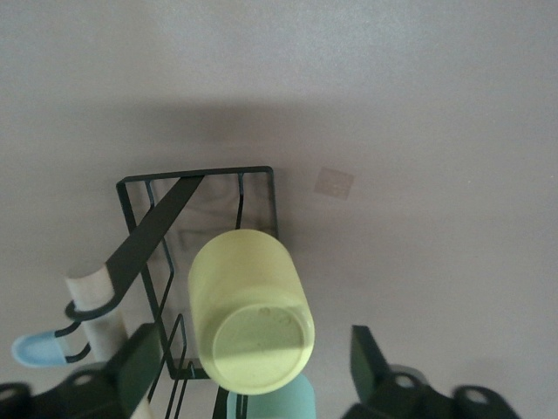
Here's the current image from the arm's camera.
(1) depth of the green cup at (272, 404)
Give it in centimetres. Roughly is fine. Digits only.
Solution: 25
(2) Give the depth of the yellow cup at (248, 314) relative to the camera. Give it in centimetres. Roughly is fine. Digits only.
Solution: 16
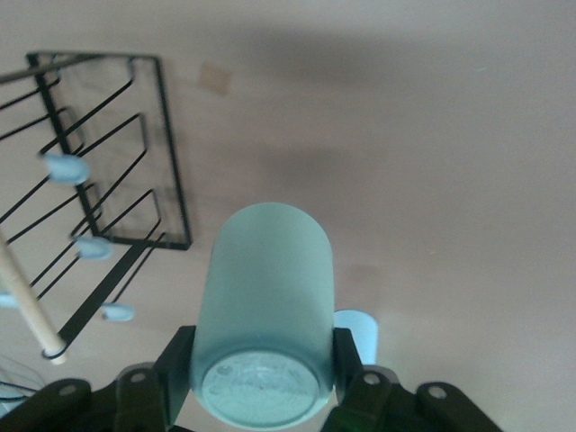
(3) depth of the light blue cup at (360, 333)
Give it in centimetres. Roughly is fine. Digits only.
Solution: 45
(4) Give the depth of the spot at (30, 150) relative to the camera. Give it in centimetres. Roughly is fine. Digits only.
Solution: 40
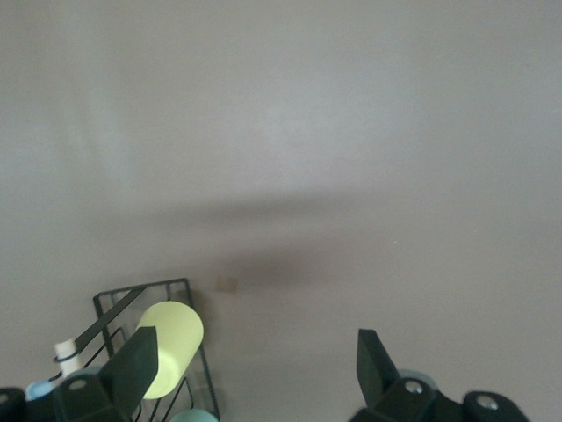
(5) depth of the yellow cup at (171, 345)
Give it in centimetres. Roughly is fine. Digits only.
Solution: 34
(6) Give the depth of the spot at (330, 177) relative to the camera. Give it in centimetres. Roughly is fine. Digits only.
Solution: 45
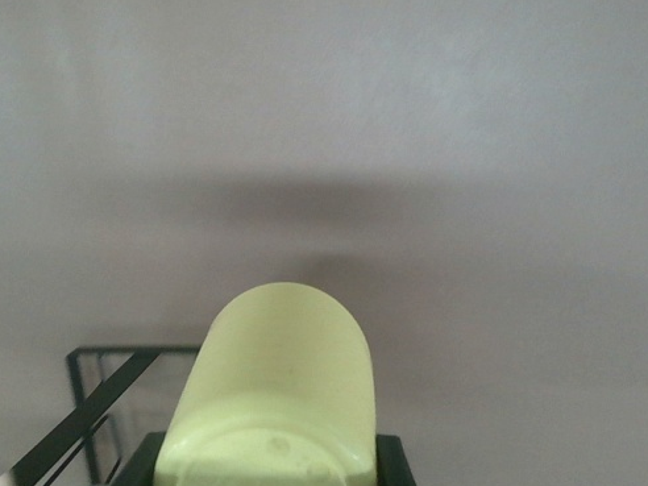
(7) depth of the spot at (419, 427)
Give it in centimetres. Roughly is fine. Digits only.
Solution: 37
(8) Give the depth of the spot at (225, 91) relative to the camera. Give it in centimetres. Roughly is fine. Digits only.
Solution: 34
